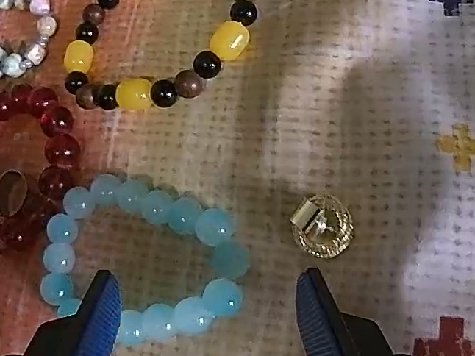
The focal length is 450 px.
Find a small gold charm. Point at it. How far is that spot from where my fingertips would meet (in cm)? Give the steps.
Where the fingertips would meet: pixel (218, 300), depth ≈ 12.9 cm
Small gold charm: pixel (320, 222), depth ≈ 13.0 cm
Ahead = object depth - fingertip depth = 13.0 - 12.9 = 0.1 cm
Right of the fingertips ≈ 3.0 cm
Down from the fingertips ≈ -2.3 cm
Straight-line distance = √(ahead² + right² + down²) = √(0.1² + 3.0² + (-2.3)²) = 3.8 cm
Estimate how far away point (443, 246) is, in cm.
11.5
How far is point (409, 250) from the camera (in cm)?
11.9
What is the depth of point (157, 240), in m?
0.148
